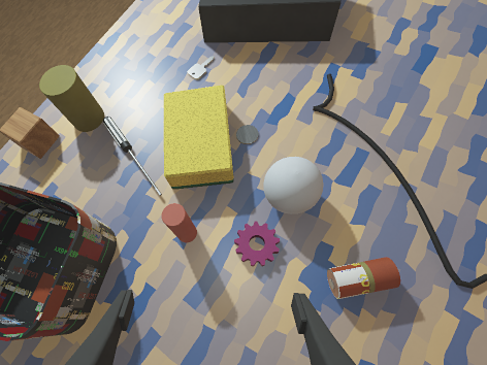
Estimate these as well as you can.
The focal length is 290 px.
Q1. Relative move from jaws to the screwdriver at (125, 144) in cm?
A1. left: 10.1; up: 0.1; forward: 21.7

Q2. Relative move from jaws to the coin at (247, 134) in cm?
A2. right: 3.6; up: 1.2; forward: 22.1

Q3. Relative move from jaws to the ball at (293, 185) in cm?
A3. right: 6.7; up: 0.1; forward: 12.1

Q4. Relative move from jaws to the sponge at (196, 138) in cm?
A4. left: 1.8; up: 1.8; forward: 18.9

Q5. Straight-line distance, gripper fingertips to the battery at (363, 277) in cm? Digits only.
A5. 15.6

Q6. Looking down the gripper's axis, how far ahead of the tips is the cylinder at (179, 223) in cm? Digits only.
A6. 9.7

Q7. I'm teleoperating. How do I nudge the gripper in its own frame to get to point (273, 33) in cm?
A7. right: 7.1; up: 10.7; forward: 31.7

